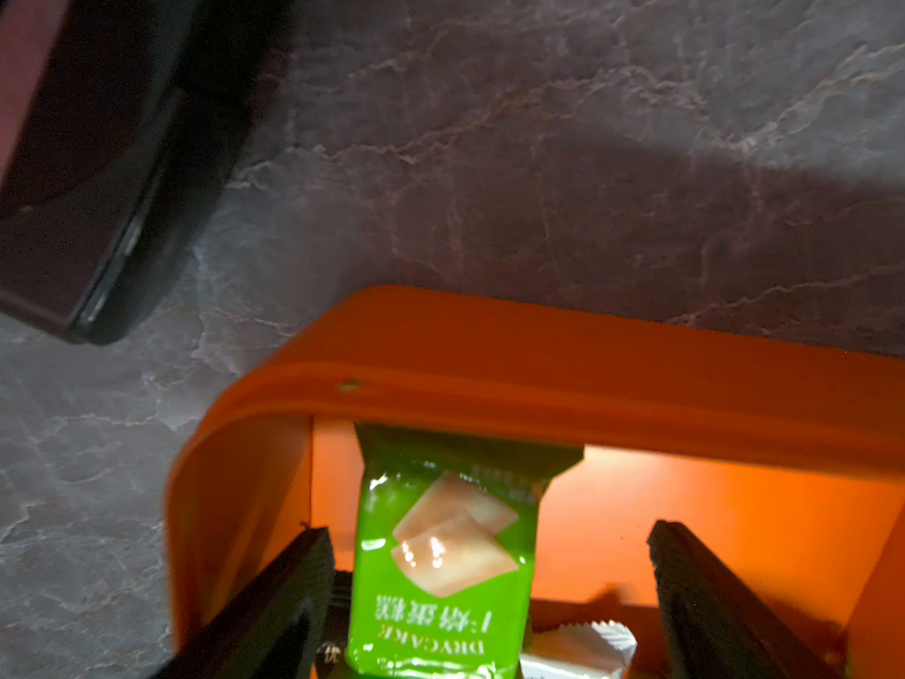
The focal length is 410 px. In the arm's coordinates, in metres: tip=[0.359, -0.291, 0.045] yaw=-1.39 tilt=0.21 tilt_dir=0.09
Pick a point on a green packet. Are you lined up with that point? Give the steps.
Green packet: pixel (444, 569)
Spot straight below the gripper: (493, 545)
Error right in the picture ≈ -0.011 m
Error up in the picture ≈ -0.003 m
Picture right, in the arm's axes = (cos(yaw), sin(yaw)) = (cos(-1.39), sin(-1.39)) = (0.180, -0.984)
Picture up, in the arm's axes = (-sin(yaw), cos(yaw)) = (0.984, 0.180)
Move = error right × picture right + error up × picture up = -0.011 × (0.180, -0.984) + (-0.003) × (0.984, 0.180) = (-0.005, 0.010) m
Target = tip + move = (0.359, -0.291) + (-0.005, 0.010) = (0.354, -0.281) m
Distance to move = √((-0.005)² + 0.010²) = 0.011 m
Lined up (within 0.02 m)? 0.011 < 0.02, so yes
